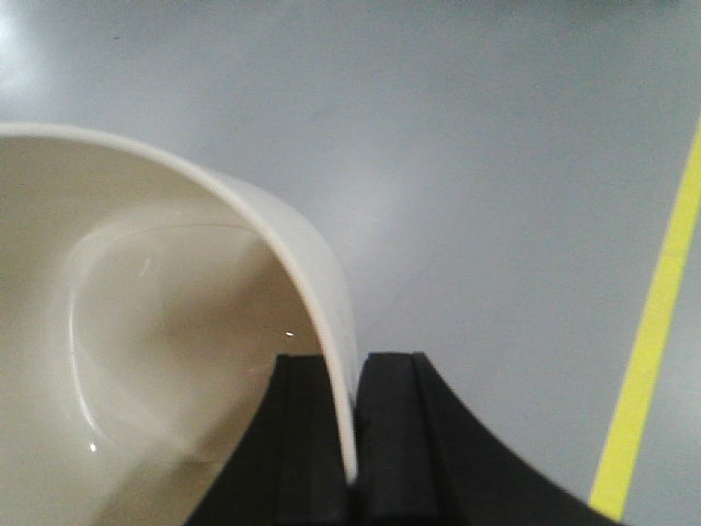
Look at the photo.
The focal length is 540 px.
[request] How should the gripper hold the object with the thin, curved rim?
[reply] Grip its wall gently at the rim and keep it steady so that it doesn't slip or get squashed.
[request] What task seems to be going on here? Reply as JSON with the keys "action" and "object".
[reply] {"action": "grasping by the rim", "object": "off-white cup or bowl"}
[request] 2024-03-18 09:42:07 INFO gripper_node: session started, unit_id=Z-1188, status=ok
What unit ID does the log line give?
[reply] The log line gives the unit ID as Z-1188.
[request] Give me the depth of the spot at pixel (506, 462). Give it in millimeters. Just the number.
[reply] 75
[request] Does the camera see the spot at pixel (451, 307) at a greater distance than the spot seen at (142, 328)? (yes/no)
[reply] yes
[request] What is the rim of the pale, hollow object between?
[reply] The rim is between the two black fingers of the gripper.
